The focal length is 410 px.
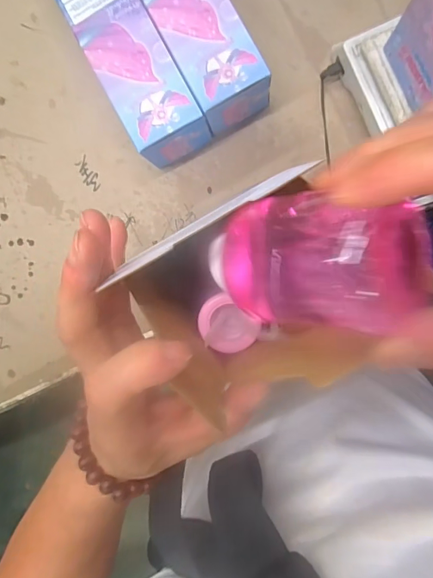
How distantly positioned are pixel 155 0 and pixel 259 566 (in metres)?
0.52

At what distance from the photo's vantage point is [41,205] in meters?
0.58

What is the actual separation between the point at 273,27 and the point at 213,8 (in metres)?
0.13

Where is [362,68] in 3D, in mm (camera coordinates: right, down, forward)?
(175, -264, 461)

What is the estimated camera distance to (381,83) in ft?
1.49

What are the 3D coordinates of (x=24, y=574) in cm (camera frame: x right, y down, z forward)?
(-12.4, 18.1, 29.4)

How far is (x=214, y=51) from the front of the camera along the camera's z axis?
1.413 feet

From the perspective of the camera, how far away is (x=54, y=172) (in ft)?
1.89

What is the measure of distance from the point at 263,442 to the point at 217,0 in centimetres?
45.0

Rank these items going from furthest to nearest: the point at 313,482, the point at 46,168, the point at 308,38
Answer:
the point at 46,168 > the point at 308,38 > the point at 313,482

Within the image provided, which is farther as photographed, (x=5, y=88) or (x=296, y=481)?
(x=5, y=88)

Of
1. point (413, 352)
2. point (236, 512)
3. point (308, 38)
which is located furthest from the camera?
point (308, 38)

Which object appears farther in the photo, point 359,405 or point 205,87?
point 205,87

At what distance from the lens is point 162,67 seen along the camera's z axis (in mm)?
438

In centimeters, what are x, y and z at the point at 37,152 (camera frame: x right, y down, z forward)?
(-26.1, -20.0, 57.6)

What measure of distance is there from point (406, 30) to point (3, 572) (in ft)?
1.86

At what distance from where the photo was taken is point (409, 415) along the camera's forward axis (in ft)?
1.01

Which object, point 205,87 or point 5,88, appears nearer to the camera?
point 205,87

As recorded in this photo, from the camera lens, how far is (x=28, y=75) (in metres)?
0.56

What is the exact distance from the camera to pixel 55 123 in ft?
1.86

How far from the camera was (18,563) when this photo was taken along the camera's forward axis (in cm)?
29.9

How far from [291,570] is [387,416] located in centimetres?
12.9

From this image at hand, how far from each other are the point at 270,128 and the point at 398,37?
0.606 feet
